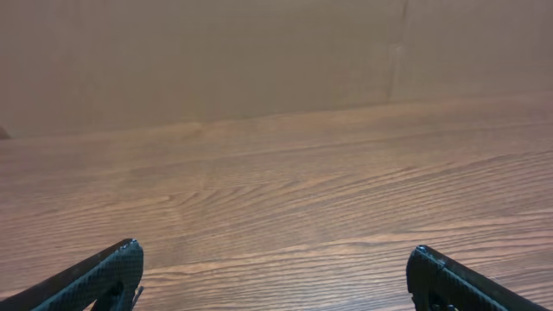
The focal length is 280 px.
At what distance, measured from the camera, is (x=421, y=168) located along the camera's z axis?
434mm

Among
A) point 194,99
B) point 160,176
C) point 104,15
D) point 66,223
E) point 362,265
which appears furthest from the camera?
point 194,99

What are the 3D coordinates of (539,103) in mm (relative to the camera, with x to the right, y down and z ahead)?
(601, -121, 637)

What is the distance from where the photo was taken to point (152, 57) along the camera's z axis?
0.529m

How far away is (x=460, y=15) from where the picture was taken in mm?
578

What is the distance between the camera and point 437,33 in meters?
0.591

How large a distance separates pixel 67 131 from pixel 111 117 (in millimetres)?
99

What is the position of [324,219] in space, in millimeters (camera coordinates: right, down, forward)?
(58, 79, 348)

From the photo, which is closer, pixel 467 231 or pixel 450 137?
pixel 467 231

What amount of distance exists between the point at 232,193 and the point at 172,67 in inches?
11.96

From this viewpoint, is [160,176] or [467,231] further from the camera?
[160,176]

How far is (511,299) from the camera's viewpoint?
6.0 centimetres

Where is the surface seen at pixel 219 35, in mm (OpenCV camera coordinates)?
(-109, -226, 527)

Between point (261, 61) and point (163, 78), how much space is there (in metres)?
0.196

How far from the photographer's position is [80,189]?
419 mm

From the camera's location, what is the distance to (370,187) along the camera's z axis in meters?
0.399

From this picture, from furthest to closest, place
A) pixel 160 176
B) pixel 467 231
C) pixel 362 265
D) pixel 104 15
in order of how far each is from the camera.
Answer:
1. pixel 104 15
2. pixel 160 176
3. pixel 467 231
4. pixel 362 265

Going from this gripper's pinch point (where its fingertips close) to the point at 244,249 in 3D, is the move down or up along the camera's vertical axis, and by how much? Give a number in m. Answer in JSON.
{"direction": "down", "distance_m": 0.070}

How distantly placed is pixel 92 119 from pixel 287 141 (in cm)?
40.9

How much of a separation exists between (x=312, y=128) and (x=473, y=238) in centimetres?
33.0

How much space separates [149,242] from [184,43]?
371mm

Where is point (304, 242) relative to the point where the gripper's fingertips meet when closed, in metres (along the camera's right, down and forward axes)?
(0.032, 0.064, 0.223)

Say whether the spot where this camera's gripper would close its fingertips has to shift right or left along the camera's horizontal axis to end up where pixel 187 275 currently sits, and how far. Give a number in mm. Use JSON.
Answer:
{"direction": "left", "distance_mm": 91}

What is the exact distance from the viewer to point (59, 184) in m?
0.432

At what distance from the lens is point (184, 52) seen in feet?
1.747

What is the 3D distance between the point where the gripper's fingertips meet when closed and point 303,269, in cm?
21.2

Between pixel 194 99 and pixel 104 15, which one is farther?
pixel 194 99
